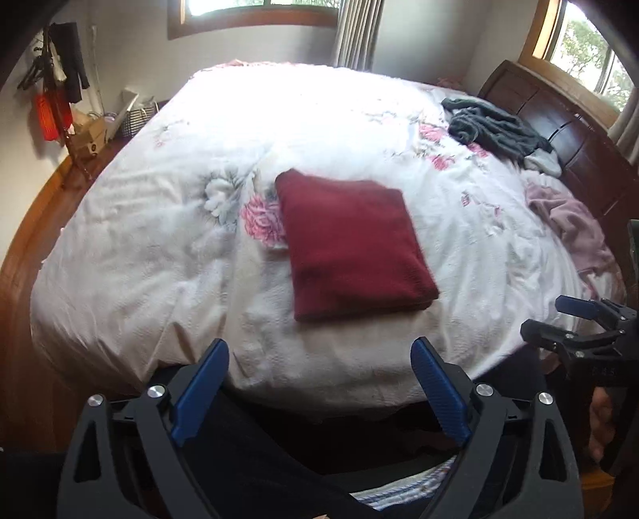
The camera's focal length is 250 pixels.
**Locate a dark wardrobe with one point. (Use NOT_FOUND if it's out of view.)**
NOT_FOUND

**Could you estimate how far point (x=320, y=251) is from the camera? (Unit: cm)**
around 37.3 cm

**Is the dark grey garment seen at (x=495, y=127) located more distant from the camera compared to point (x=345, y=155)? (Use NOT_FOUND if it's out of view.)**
yes

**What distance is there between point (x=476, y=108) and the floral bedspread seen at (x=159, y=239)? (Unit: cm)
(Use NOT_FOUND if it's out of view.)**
around 139.3 cm

